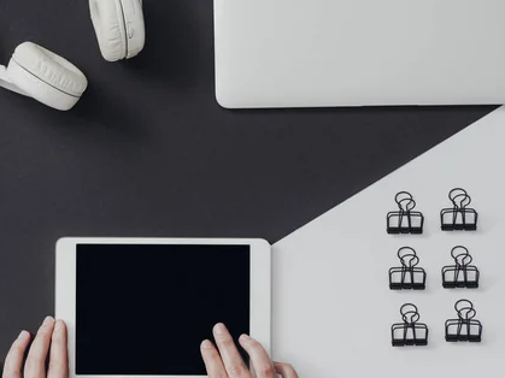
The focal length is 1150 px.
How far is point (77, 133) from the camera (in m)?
1.084
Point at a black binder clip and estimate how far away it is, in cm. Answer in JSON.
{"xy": [463, 324], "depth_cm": 107.1}
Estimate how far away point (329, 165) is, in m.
1.080
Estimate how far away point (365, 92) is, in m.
1.063
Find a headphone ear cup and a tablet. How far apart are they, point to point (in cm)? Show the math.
Headphone ear cup: at (47, 76), depth: about 102.7 cm
Tablet: at (157, 302), depth: about 106.9 cm
Gap in the image plane: about 22.7 cm
Depth gap = 106.9 - 102.7 = 4.2 cm
Straight-line distance = sqrt(gap in the image plane^2 + depth gap^2) = sqrt(22.7^2 + 4.2^2) = 23.1 cm
